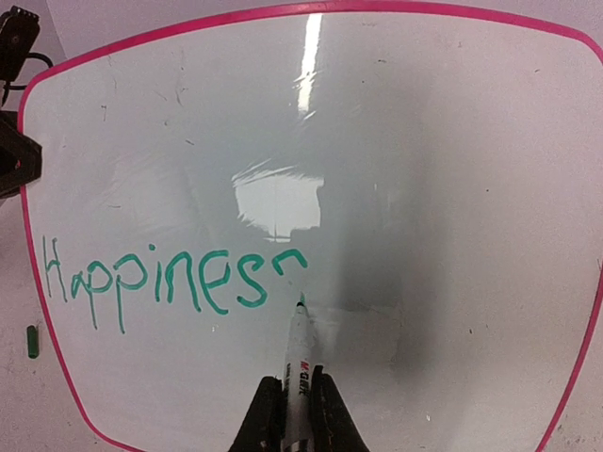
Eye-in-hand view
In this image, the depth of the white marker @ (x=299, y=353) is roughly 4.0 inches.
The image puts the spot at pixel (x=283, y=31) at a depth of 4.9 inches.
In this image, the depth of the spot at pixel (x=236, y=350) is roughly 6.2 inches.
The actual distance between the spot at pixel (x=301, y=83) and the white marker @ (x=299, y=353) is close to 4.2 inches.
The range from the camera to the spot at pixel (x=154, y=310) is 6.4 inches.
From where the picture was taken, the spot at pixel (x=301, y=83) is about 5.1 inches away.
Looking through the camera, the spot at pixel (x=475, y=74) is about 4.6 inches away.
The camera sees the spot at pixel (x=128, y=331) at a depth of 6.6 inches.
